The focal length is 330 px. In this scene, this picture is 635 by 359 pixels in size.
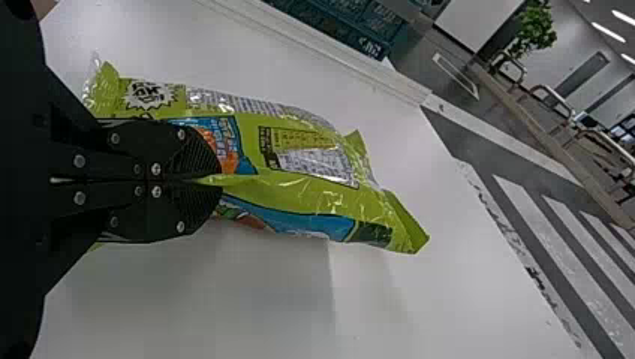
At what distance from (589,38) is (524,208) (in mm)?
9156

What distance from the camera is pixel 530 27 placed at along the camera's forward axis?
7239mm

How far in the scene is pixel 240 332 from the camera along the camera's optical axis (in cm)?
19.5

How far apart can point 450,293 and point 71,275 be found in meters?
0.312

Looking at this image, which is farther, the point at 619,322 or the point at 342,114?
the point at 619,322

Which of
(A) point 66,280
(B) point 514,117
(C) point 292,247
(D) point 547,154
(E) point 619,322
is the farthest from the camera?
(B) point 514,117

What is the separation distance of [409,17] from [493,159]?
11.279ft

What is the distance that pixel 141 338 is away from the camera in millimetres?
167

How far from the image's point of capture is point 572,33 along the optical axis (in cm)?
881.0

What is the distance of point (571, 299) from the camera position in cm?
225.4

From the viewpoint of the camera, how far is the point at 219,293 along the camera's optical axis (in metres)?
0.204

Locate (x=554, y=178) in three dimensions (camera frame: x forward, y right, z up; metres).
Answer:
(4.573, 3.291, -0.010)

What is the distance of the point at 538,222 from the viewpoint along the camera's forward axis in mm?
2959

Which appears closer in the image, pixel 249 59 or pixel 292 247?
pixel 292 247

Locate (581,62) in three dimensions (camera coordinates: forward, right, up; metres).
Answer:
(9.422, 7.572, 3.398)

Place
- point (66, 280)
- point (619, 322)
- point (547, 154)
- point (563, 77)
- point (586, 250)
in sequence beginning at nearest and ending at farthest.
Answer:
point (66, 280) < point (619, 322) < point (586, 250) < point (547, 154) < point (563, 77)

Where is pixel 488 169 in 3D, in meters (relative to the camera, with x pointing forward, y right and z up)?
(3.235, 1.660, 0.083)

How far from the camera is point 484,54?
33.389 ft

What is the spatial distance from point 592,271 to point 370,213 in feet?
11.828

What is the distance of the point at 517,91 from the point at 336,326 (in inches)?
356.95

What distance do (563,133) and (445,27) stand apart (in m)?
4.921

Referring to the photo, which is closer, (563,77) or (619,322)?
(619,322)

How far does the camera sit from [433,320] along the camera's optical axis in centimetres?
28.9
